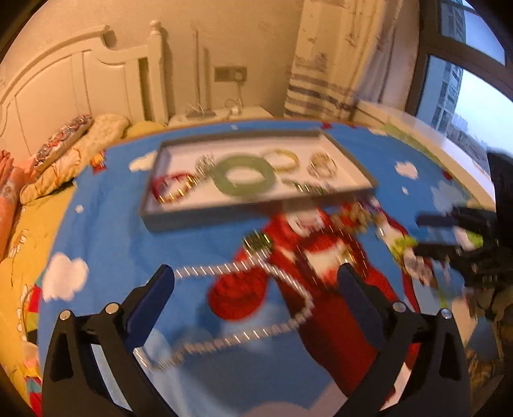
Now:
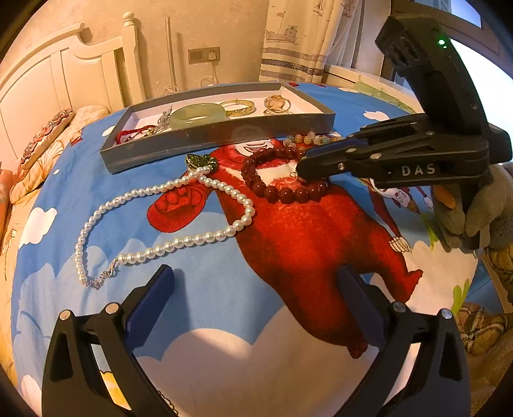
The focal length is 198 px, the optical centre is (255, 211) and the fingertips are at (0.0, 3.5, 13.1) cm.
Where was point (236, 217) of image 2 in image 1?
[296, 308]
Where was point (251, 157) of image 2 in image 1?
[304, 237]
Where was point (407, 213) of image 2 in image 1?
[431, 292]
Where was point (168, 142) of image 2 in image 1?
[217, 212]
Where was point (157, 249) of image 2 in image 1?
[227, 340]
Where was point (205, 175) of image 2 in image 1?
[263, 259]
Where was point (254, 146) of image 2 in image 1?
[306, 222]
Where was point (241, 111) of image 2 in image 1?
[286, 167]
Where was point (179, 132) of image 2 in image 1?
[230, 206]
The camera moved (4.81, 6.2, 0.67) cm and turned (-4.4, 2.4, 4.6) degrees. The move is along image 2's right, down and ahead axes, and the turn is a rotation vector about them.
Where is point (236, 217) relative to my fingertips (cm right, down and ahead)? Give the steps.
Match in image 1: (296, 308)
Lens distortion: too large to triangulate
Estimated depth ≈ 14.6 cm
Right of the camera = (x − centre x) × depth / focal length = (236 − 255) × 14.6 / 198 = -1.4 cm
Down from the camera = (y − centre y) × depth / focal length = (217 − 211) × 14.6 / 198 = 0.4 cm
Offset = (right, down, depth) − fingertips = (-1.4, 0.4, 14.6) − (0.0, 3.5, 13.1) = (-1.4, -3.1, 1.5) cm
Between the fingers? no
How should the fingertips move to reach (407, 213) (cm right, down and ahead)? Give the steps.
Match in image 1: (431, 292)
Lens distortion: too large to triangulate
Estimated depth ≈ 15.5 cm
Right of the camera ≈ 15.1 cm
Down from the camera ≈ 0.2 cm
Offset = (right, down, depth) − fingertips = (15.1, 0.2, 15.5) − (0.0, 3.5, 13.1) = (15.1, -3.3, 2.4) cm
Between the fingers? no
